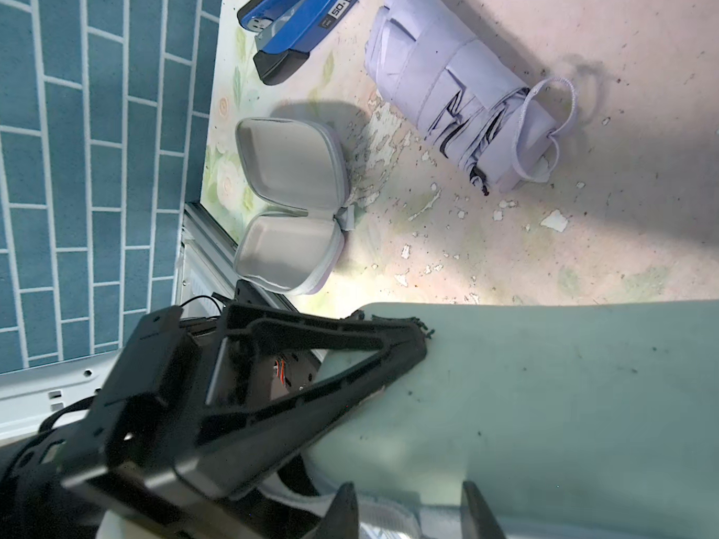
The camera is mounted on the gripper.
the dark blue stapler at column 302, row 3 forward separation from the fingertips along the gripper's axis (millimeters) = 344
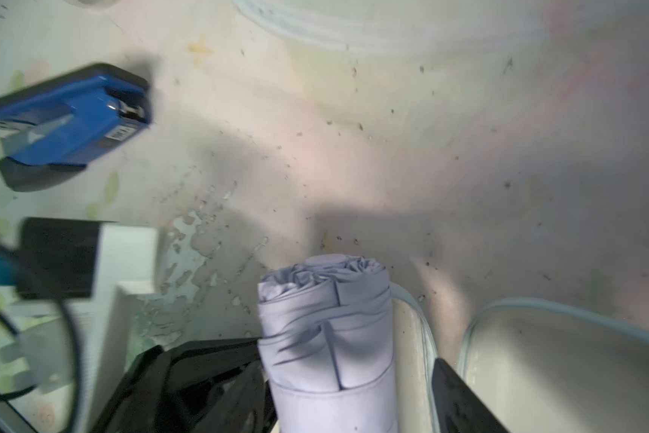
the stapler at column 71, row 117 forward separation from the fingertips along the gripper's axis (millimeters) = 151
